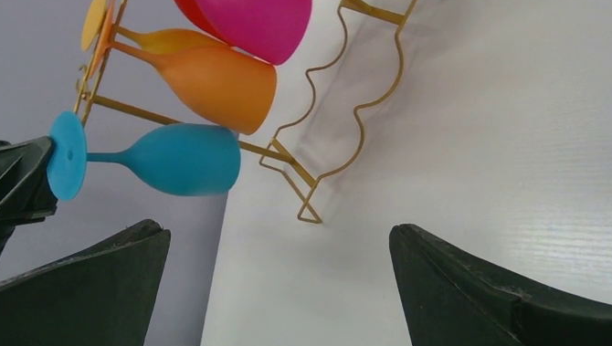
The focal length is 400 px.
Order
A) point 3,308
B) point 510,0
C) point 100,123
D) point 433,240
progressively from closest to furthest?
point 3,308, point 433,240, point 510,0, point 100,123

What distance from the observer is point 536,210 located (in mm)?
350

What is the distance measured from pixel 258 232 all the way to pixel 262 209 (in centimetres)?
4.2

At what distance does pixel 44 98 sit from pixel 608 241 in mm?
822

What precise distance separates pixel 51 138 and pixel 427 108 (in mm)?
393

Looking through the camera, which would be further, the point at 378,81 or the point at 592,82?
the point at 378,81

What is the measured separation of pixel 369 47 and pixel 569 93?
29.1 cm

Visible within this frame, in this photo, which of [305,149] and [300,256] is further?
[305,149]

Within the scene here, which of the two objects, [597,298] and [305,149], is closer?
[597,298]

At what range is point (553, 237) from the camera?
33.4 cm

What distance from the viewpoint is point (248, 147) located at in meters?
0.545

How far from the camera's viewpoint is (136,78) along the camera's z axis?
2.597 ft

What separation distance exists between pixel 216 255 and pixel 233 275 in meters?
0.146

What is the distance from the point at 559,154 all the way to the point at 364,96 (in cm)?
27.4

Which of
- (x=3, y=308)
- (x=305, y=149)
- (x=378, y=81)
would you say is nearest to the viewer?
(x=3, y=308)

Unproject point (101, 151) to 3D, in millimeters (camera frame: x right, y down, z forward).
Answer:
(-396, -43, 742)

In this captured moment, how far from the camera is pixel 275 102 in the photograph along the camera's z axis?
2.520ft

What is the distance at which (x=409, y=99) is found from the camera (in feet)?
1.634

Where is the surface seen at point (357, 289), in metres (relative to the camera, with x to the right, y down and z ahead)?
(0.063, 0.145, 0.489)

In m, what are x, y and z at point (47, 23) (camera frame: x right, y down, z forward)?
(-0.476, -0.276, 0.699)

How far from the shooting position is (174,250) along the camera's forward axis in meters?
0.818

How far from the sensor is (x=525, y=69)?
39.0 centimetres

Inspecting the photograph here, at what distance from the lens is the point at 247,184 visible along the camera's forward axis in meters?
0.777
